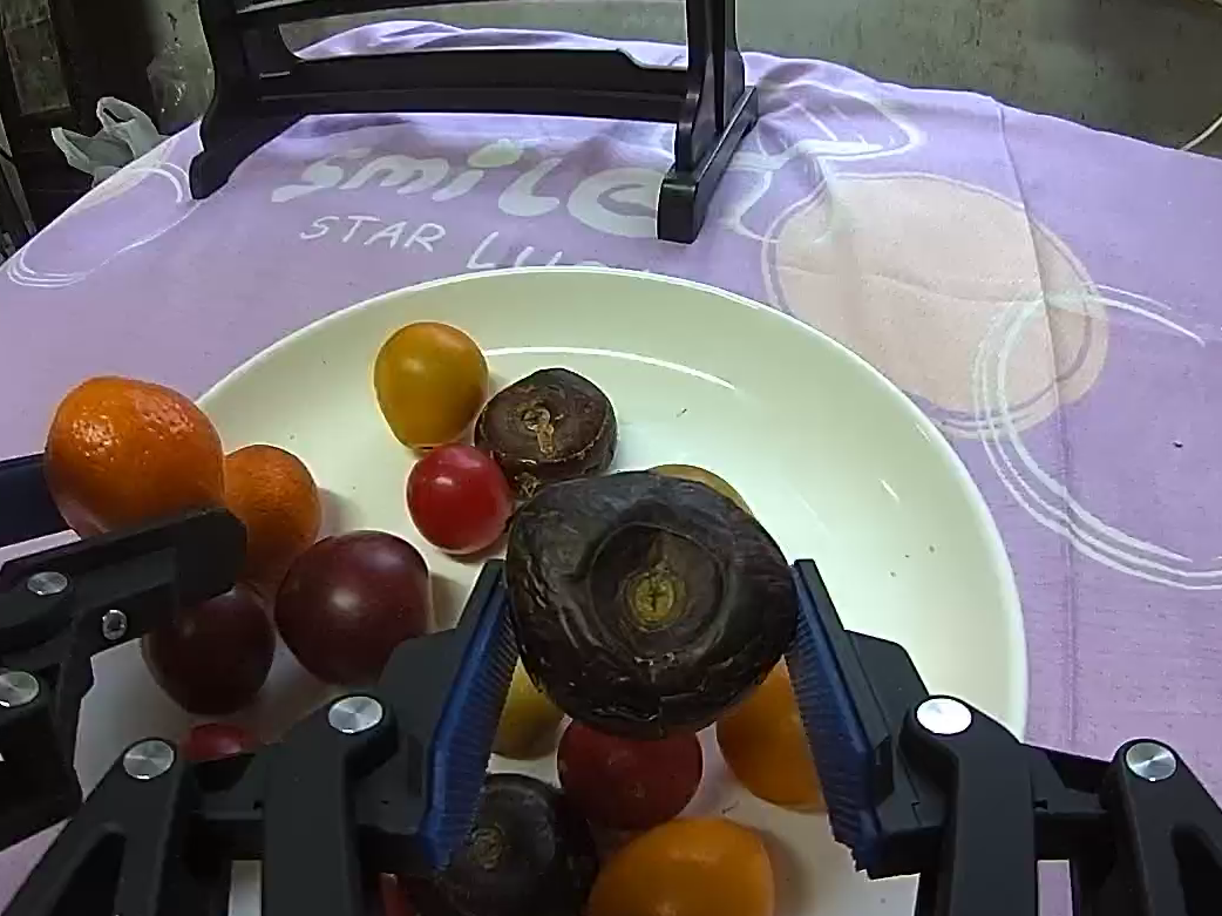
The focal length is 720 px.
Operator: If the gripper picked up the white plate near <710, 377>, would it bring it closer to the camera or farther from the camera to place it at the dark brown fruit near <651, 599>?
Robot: Closer.
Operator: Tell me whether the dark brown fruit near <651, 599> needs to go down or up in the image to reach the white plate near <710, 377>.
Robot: Up.
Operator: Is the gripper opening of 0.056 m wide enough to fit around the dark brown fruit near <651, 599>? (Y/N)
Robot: Y.
